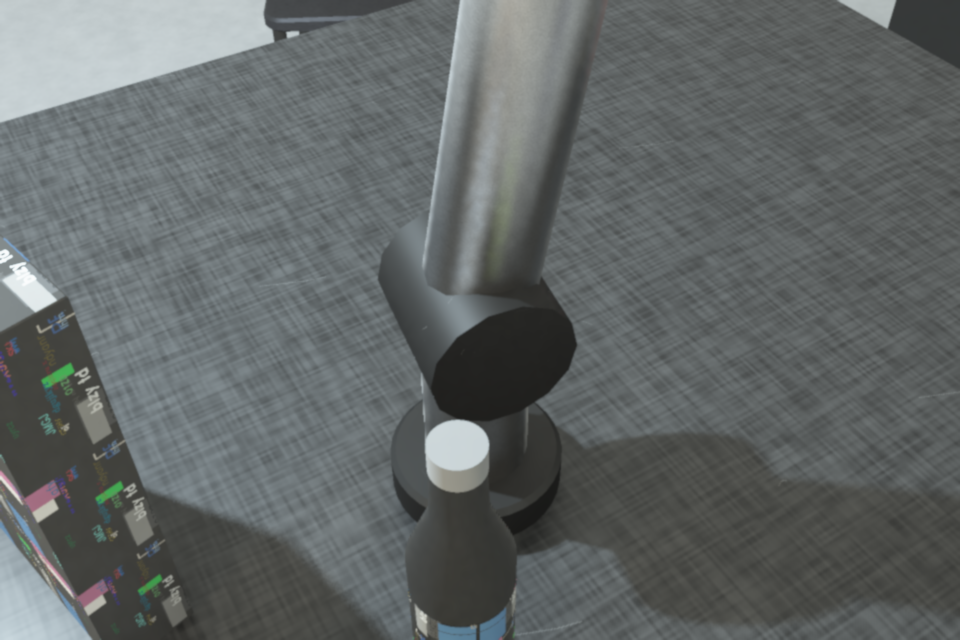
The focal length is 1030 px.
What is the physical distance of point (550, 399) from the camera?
808mm

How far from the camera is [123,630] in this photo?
2.076 feet

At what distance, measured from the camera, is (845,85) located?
3.689 feet

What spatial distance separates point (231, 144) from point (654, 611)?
64.4 centimetres

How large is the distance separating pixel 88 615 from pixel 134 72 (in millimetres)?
2454

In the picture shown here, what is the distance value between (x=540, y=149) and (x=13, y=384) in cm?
27.7

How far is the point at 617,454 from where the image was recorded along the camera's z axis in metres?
0.770

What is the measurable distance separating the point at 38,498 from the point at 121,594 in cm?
11.4

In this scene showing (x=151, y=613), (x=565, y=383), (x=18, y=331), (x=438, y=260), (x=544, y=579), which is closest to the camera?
(x=18, y=331)

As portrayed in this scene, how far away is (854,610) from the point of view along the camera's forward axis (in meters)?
0.678

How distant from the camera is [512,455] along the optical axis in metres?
0.702

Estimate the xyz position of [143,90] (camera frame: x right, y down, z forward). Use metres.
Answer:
(-0.368, -0.251, 1.127)

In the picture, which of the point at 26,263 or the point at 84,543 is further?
the point at 84,543

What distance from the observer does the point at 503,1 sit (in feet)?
1.557

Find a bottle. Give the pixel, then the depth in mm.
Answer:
(460, 545), 514 mm

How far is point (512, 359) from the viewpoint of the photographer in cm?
60.4

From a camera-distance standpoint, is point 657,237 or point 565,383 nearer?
point 565,383

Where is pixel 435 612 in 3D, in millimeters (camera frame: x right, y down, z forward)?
(-23, 154, 542)
